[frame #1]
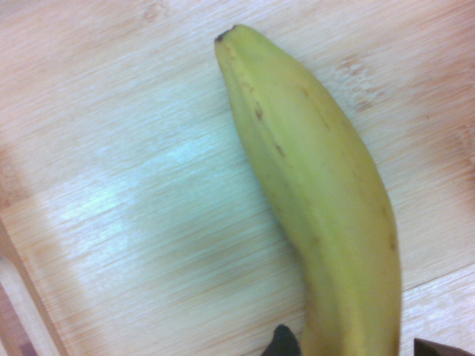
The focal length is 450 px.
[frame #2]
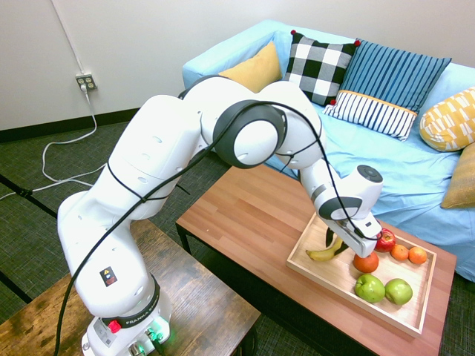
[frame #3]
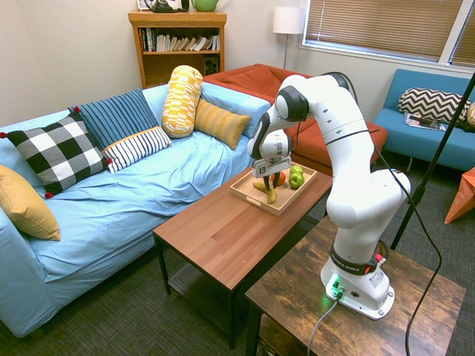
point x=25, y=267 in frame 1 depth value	18 centimetres
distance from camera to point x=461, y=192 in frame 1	18 centimetres
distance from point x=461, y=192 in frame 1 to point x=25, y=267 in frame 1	17 centimetres
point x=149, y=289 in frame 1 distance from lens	18 centimetres
